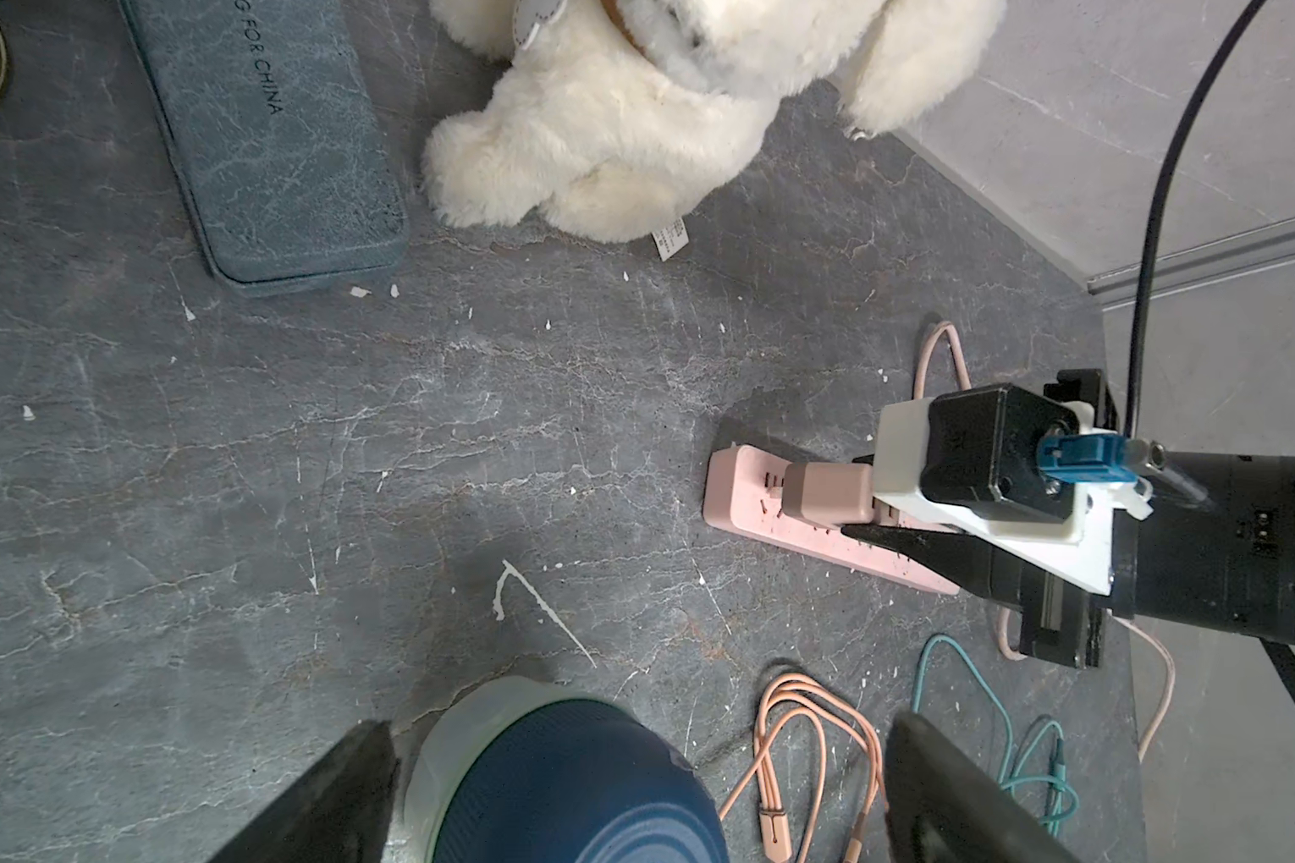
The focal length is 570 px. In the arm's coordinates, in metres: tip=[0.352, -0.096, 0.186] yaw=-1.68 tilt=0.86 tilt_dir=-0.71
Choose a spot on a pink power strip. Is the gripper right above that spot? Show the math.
Pink power strip: at (745, 472)
Spot straight below the gripper: (411, 642)
Offset right in the image ≈ 0.163 m
Offset up in the image ≈ 0.076 m
Image right, in the arm's axes = (cos(yaw), sin(yaw)) = (cos(-1.68), sin(-1.68)) = (-0.109, -0.994)
Image up, in the arm's axes = (-sin(yaw), cos(yaw)) = (0.994, -0.109)
Move = offset right · image right + offset up · image up = 0.163 · (-0.109, -0.994) + 0.076 · (0.994, -0.109) = (0.058, -0.170) m
New position = tip + move = (0.352, -0.096) + (0.058, -0.170) = (0.410, -0.266) m
Distance to move = √(0.058² + (-0.170)²) = 0.180 m
Lined up (within 0.02 m)? 0.180 ≥ 0.02, so no
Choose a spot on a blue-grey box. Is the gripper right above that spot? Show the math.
Blue-grey box: at (271, 130)
Spot straight below the gripper: (411, 642)
Offset right in the image ≈ -0.069 m
Offset up in the image ≈ 0.170 m
Image right, in the arm's axes = (cos(yaw), sin(yaw)) = (cos(-1.68), sin(-1.68)) = (-0.109, -0.994)
Image up, in the arm's axes = (-sin(yaw), cos(yaw)) = (0.994, -0.109)
Move = offset right · image right + offset up · image up = -0.069 · (-0.109, -0.994) + 0.170 · (0.994, -0.109) = (0.177, 0.050) m
New position = tip + move = (0.352, -0.096) + (0.177, 0.050) = (0.529, -0.046) m
Distance to move = √(0.177² + 0.050²) = 0.184 m
Lined up (within 0.02 m)? 0.184 ≥ 0.02, so no
